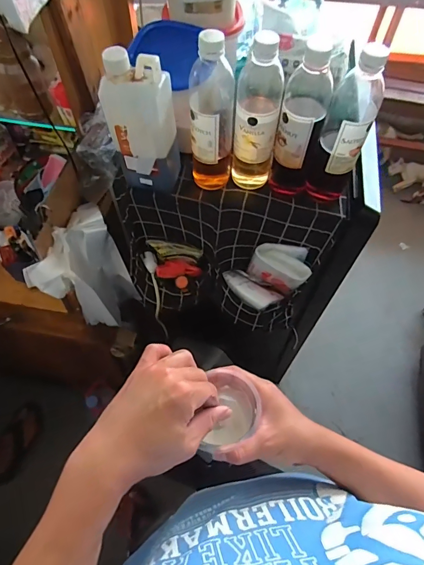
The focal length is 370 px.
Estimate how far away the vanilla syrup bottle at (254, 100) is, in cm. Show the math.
Edges: (270, 30), (243, 189)
Real size: about 24.6 cm
Size in the image = sqrt((270 - 243)^2 + (189 - 30)^2) = 161 px
Distance = focal length * real size / size in the image = 370 * 24.6 / 161 = 56.5 cm
